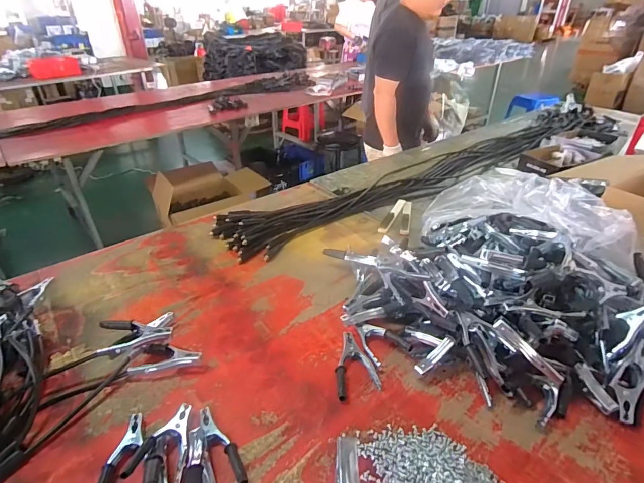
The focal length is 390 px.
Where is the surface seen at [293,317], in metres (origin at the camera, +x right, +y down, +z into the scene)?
(-0.066, 0.172, 0.862)

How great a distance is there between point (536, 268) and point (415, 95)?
1265 mm

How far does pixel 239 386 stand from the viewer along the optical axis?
705mm

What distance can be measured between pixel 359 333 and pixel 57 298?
712mm

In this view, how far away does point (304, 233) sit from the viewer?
1.168 meters

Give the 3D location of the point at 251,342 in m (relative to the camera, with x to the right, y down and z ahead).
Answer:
(-0.147, 0.211, 0.795)

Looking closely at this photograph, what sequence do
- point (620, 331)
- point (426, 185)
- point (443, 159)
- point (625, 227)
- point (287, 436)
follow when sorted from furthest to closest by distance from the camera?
point (443, 159) → point (426, 185) → point (625, 227) → point (620, 331) → point (287, 436)

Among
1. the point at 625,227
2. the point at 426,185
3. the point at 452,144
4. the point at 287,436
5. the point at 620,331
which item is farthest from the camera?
the point at 452,144

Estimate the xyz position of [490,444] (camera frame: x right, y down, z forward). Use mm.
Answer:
(267, 324, 614)

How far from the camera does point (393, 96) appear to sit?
1.687m

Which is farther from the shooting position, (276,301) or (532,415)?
(276,301)

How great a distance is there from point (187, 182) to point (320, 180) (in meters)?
1.263

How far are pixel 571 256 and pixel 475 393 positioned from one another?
1.037 feet

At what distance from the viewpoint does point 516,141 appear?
1.787 m

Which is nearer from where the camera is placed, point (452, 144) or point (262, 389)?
point (262, 389)

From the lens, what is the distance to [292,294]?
934 millimetres

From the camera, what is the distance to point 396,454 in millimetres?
594

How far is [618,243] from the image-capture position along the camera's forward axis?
81.0 cm

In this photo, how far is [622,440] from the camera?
24.94 inches

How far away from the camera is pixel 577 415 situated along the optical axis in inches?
26.23

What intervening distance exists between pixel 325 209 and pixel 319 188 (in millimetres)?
203

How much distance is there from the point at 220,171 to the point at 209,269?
5.803 feet
